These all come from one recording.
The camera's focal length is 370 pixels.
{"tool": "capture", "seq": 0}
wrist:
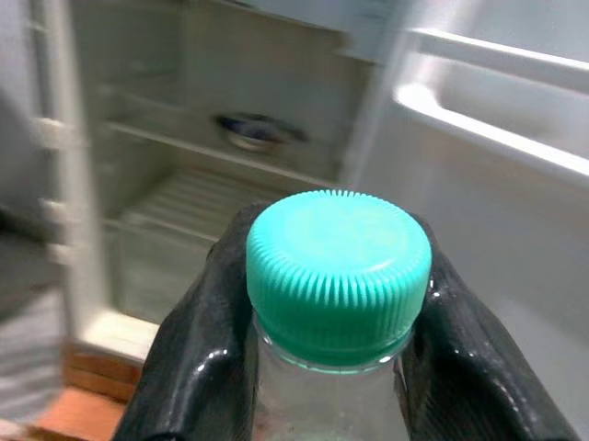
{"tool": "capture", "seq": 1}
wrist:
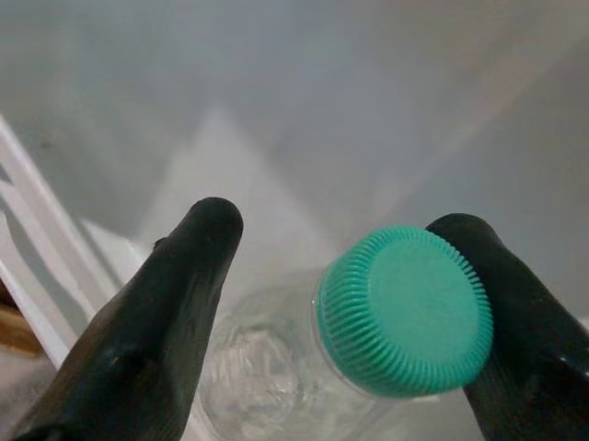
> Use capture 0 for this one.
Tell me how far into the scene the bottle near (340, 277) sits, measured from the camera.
56 millimeters.
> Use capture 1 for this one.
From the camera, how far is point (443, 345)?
66 millimeters.
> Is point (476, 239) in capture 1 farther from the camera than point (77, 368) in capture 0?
Nope.
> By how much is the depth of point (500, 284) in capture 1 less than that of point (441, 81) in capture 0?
194 millimeters.
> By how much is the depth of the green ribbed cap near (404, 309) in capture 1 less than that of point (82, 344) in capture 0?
659 millimeters.
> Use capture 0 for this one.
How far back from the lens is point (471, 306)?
62 millimeters.
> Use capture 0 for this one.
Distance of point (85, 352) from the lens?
765 millimeters.
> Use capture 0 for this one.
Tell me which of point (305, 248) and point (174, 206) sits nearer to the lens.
Point (305, 248).
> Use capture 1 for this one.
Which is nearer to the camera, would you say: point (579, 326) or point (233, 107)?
Point (579, 326).
